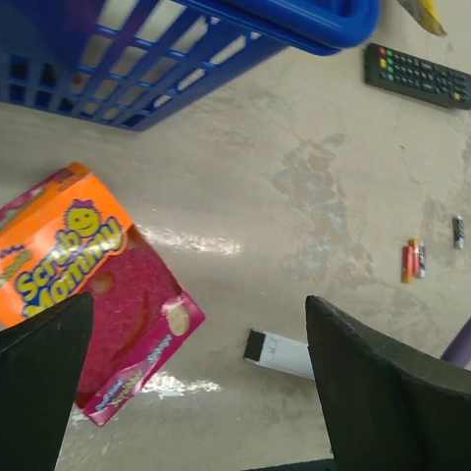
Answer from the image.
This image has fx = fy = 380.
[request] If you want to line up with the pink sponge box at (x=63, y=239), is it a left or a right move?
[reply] Should be left.
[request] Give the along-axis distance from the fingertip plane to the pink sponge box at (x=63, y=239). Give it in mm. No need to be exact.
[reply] About 79 mm.
